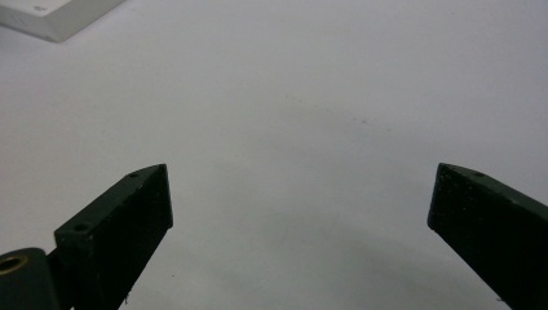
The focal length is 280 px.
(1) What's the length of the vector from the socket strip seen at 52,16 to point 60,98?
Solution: It's about 8.8 centimeters.
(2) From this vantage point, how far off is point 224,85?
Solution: 19.6 centimeters from the camera.
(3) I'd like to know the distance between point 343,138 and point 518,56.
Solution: It's about 14.1 centimeters.
